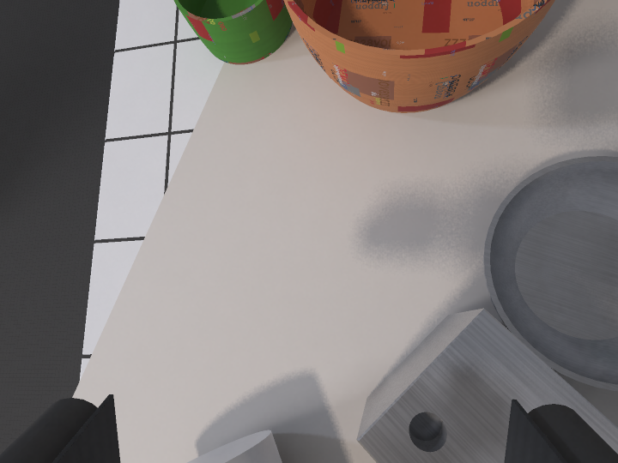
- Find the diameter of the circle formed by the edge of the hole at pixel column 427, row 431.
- 10 mm
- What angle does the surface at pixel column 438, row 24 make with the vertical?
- 90 deg
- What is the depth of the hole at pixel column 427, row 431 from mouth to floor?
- 11 mm
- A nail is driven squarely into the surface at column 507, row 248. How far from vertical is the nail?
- 40 deg
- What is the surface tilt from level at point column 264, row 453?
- 76 deg
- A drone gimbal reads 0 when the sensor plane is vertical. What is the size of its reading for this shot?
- 73 deg
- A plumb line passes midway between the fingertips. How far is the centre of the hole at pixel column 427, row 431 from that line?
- 25 mm
